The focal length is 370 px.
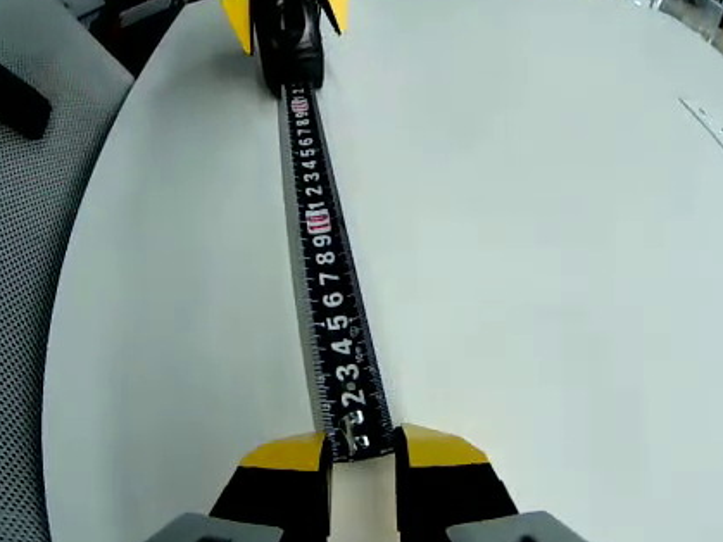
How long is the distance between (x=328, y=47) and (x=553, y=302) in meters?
0.276

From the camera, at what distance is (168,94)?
0.863 feet

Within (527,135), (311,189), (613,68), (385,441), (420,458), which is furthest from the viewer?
(613,68)

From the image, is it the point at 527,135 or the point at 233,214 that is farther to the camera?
the point at 527,135

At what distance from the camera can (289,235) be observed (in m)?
0.173

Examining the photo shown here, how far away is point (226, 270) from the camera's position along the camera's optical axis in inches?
6.61

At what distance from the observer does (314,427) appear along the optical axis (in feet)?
0.416

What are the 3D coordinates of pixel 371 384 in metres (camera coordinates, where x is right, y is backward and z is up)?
(0.004, -0.129, -0.041)

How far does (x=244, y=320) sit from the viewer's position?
0.154 metres

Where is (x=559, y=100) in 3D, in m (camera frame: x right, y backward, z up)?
(0.158, -0.236, 0.133)

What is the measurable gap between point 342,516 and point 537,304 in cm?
12.1

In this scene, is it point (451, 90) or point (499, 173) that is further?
point (451, 90)

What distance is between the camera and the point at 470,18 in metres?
0.323

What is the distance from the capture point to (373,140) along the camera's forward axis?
21.0cm

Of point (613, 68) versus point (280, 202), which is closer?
point (280, 202)

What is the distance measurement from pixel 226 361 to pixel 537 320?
13.6 cm

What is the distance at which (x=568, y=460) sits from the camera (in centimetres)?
11.7

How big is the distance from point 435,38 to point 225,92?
0.198m

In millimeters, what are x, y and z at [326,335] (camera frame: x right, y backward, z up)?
(-13, -138, -25)

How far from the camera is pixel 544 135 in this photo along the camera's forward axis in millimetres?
213

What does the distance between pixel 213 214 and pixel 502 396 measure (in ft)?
0.550

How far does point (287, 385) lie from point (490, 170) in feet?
0.515

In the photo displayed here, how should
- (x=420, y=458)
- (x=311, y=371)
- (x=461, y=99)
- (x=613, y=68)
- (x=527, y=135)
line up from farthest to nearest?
1. (x=613, y=68)
2. (x=461, y=99)
3. (x=527, y=135)
4. (x=311, y=371)
5. (x=420, y=458)
